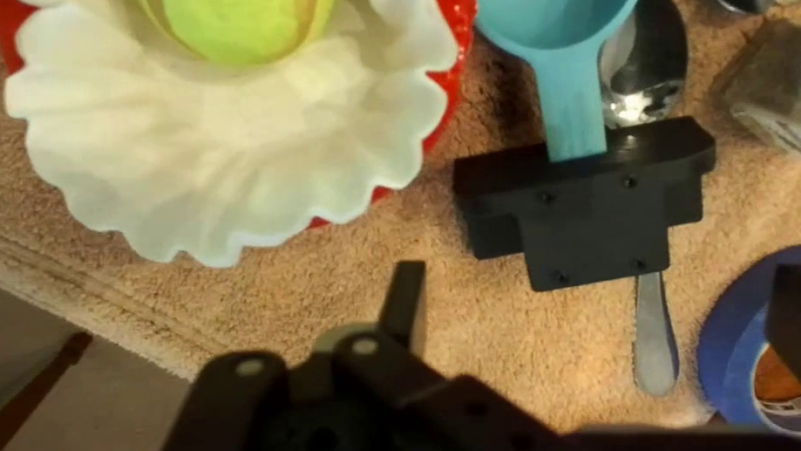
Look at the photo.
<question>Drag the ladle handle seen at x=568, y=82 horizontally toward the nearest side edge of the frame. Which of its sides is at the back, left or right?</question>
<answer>left</answer>
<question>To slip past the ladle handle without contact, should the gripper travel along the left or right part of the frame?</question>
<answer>left</answer>
